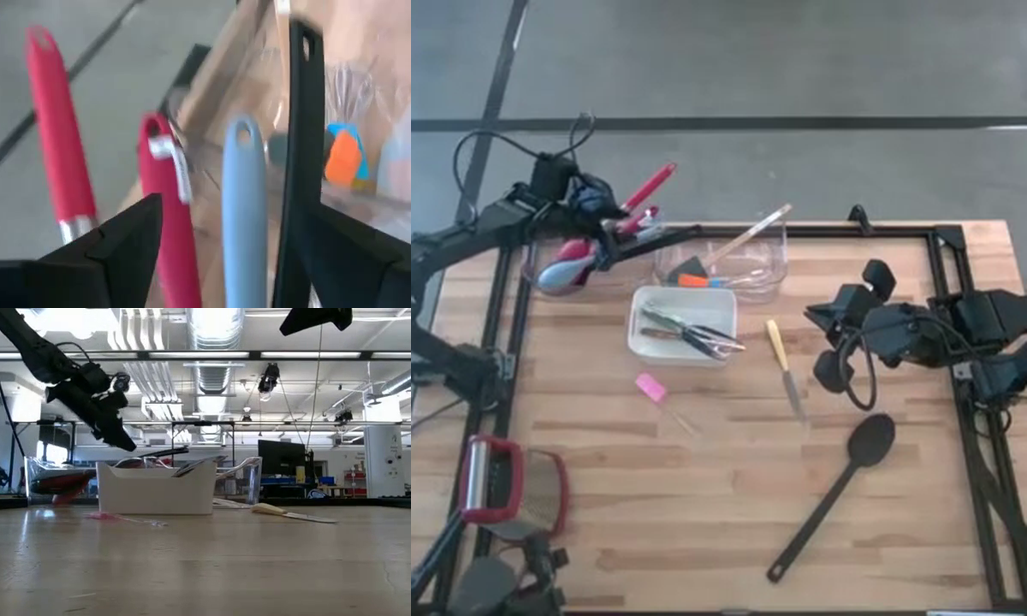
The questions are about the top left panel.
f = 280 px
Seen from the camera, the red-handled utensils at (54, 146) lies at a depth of 15.6 cm.
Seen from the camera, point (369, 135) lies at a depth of 28.7 cm.
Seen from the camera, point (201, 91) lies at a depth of 30.2 cm.
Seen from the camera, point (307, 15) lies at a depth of 40.2 cm.
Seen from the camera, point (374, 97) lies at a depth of 31.5 cm.
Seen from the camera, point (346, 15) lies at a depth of 40.0 cm.
